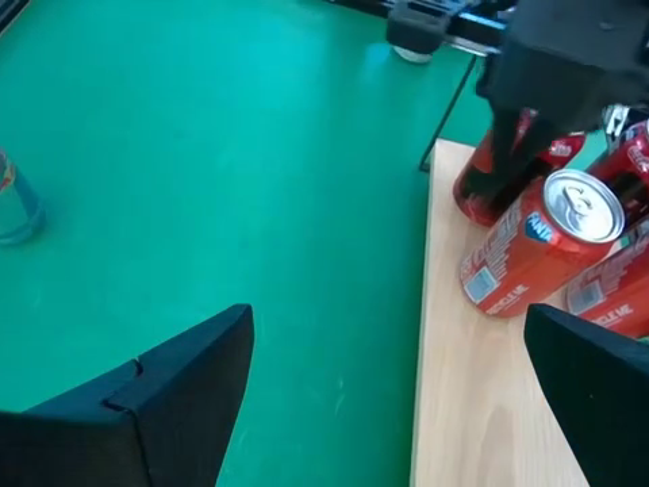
Let me know whether the spot at pixel (335, 288) is farther from the camera than 200 mm.
A. No
B. Yes
B
Measure the spot at pixel (625, 57) to the spot at pixel (335, 288), straight line.
A. 786 mm
B. 277 mm
C. 466 mm
D. 1325 mm
B
How far would I have to move to get from the spot at pixel (454, 22) to the spot at pixel (642, 295) in a straight line?
A. 152 mm
B. 223 mm
B
farther from camera: the spot at pixel (53, 380) or the spot at pixel (116, 121)?
A. the spot at pixel (116, 121)
B. the spot at pixel (53, 380)
A
What's the depth to the spot at pixel (515, 290)?
A. 185 mm
B. 305 mm
C. 502 mm
B
From the camera, how far is the spot at pixel (454, 22)?
A. 2406 mm
B. 516 mm
C. 1114 mm
D. 239 mm
D
